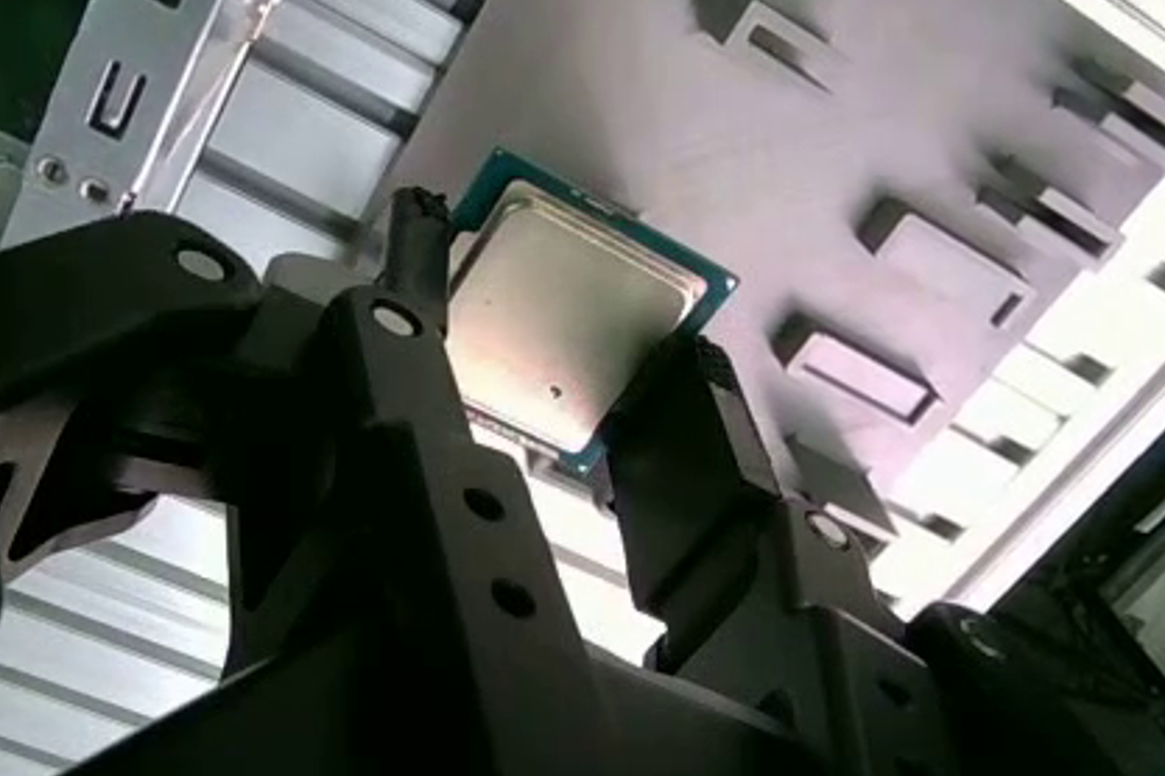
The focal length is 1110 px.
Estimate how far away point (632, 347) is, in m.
0.15
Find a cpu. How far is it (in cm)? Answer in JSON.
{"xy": [571, 325], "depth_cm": 14.8}
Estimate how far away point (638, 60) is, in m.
0.33
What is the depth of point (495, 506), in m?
0.09
